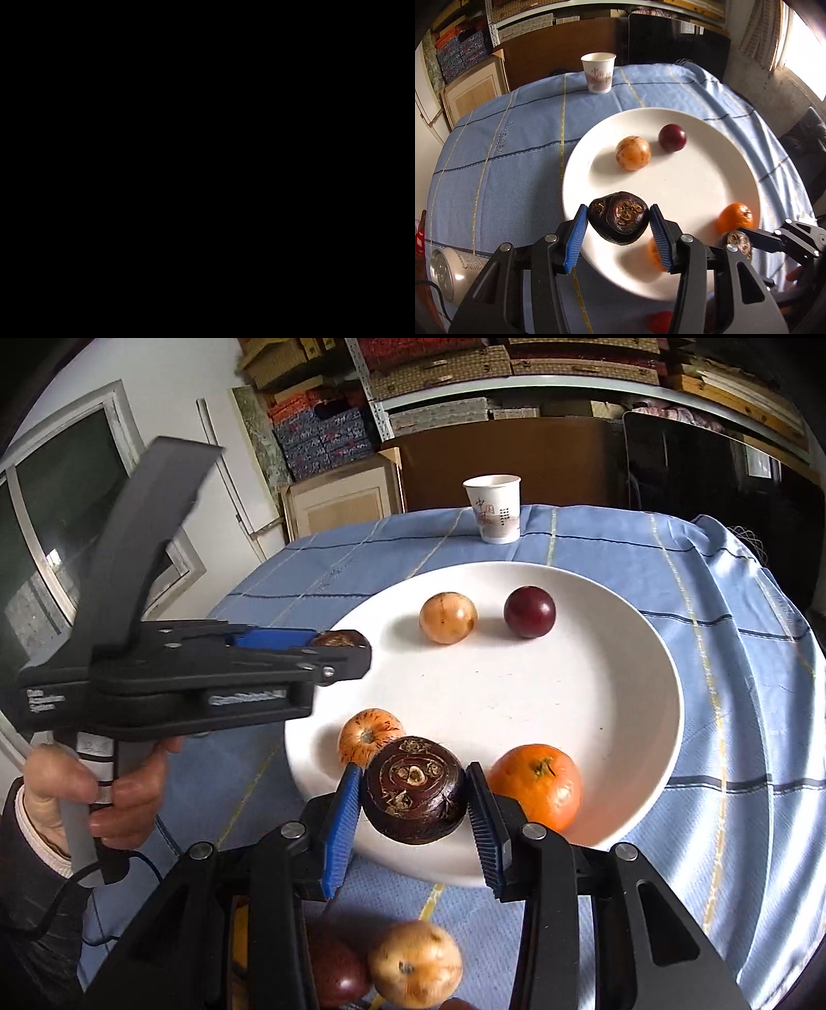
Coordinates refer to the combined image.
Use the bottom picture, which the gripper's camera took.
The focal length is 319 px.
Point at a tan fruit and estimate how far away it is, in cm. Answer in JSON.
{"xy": [416, 964], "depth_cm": 9.5}
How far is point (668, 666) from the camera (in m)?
0.148
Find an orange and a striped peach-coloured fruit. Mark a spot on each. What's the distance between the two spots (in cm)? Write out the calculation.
Orange: pixel (537, 785), depth ~ 11.9 cm
Striped peach-coloured fruit: pixel (369, 733), depth ~ 17.0 cm
Offset in the image plane ~ 7.6 cm
Depth offset = 17.0 - 11.9 = 5.1 cm
Distance = sqrt(offset in the image plane**2 + depth offset**2) = sqrt(7.6**2 + 5.1**2) = 9.2 cm
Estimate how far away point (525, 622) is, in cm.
21.5
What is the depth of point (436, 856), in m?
0.128
